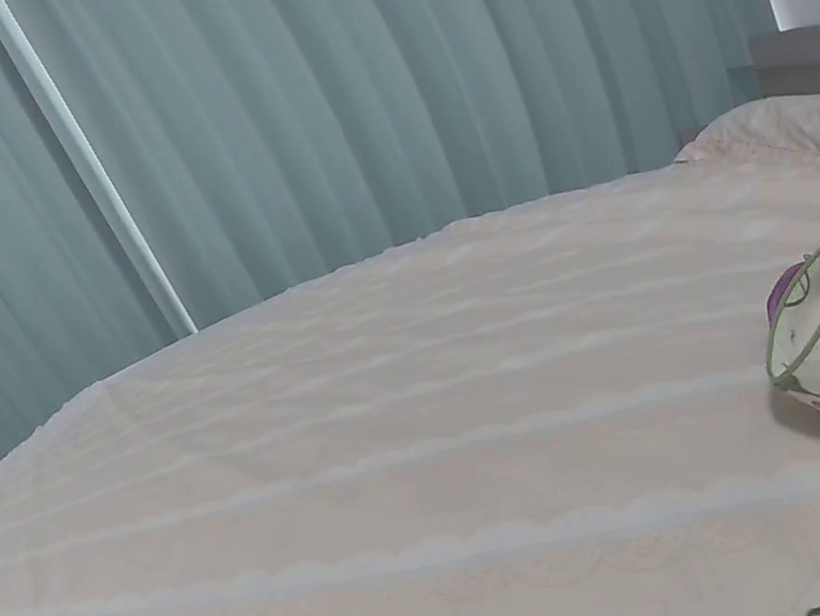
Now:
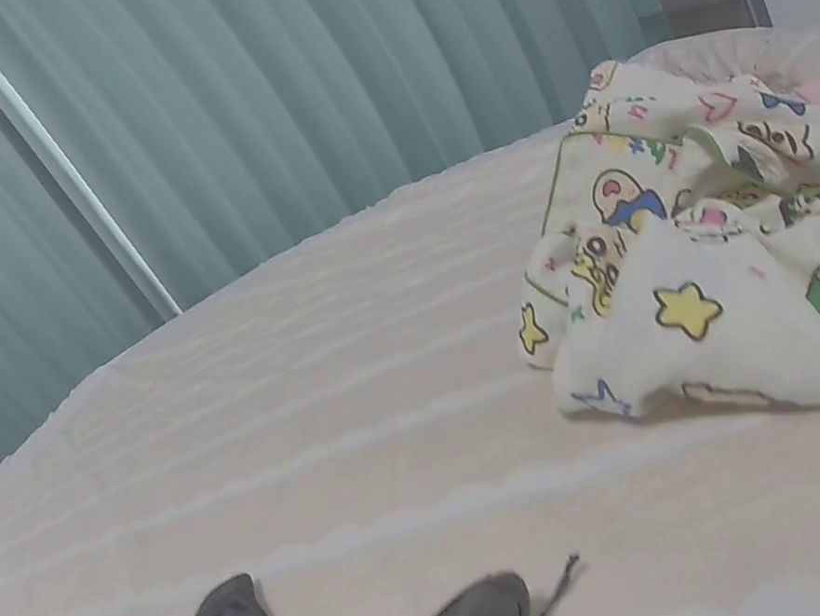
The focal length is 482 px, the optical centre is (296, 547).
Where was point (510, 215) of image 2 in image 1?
[638, 284]
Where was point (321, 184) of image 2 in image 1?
[366, 209]
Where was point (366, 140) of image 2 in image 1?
[421, 167]
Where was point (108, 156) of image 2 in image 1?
[137, 152]
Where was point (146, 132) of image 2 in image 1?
[181, 131]
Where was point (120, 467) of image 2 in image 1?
[66, 569]
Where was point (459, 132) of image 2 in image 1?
[524, 173]
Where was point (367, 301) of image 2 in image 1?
[437, 381]
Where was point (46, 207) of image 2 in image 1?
[65, 200]
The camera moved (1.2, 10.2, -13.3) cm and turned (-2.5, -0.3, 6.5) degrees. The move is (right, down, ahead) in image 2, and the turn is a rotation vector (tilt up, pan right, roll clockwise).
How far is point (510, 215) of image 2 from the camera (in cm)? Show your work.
Same point in image 1: (638, 284)
Lens distortion: too large to triangulate
Depth ≈ 40.3 cm
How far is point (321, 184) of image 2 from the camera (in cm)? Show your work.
Same point in image 1: (366, 209)
Lens distortion: too large to triangulate
Depth ≈ 116.4 cm
